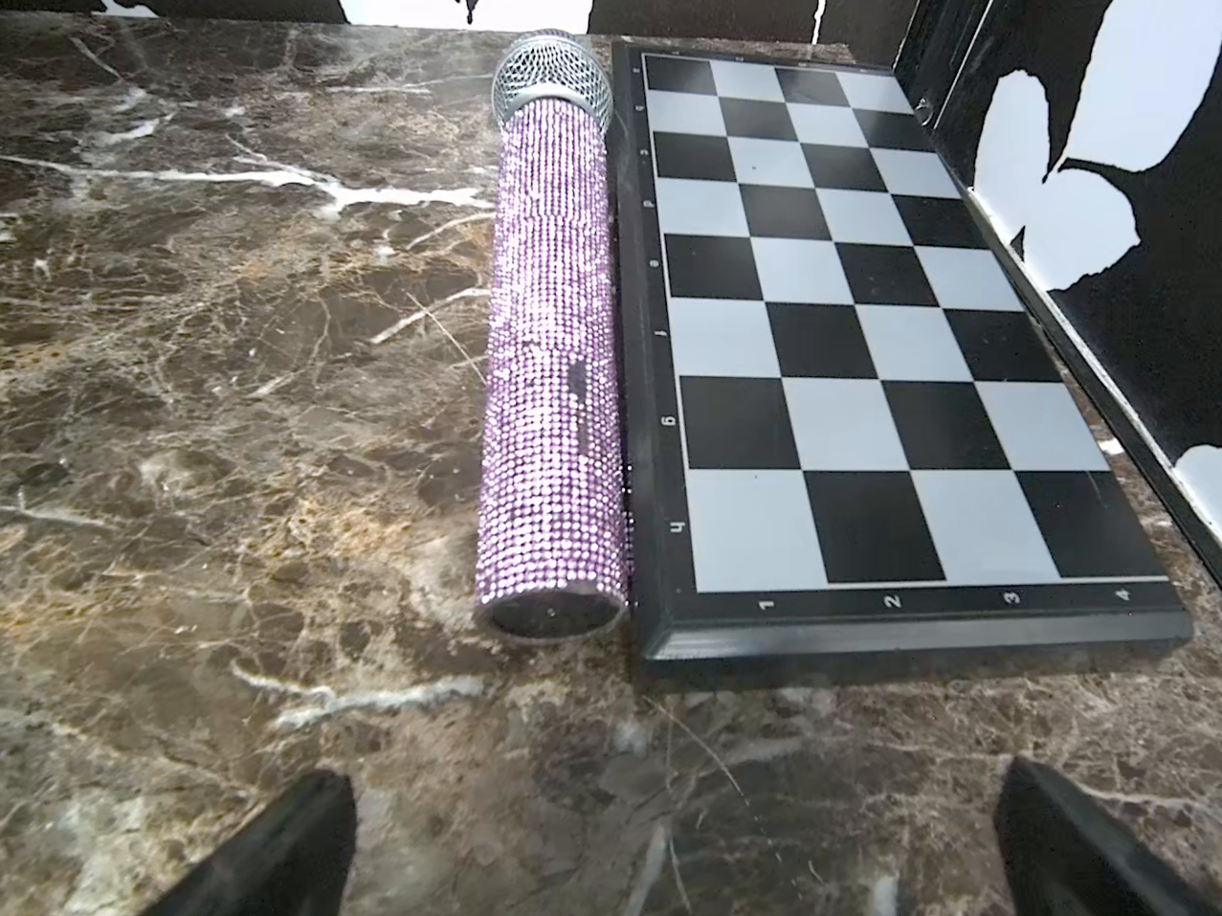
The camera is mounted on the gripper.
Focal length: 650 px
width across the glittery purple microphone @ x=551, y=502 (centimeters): 3.6
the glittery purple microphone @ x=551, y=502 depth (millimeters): 155
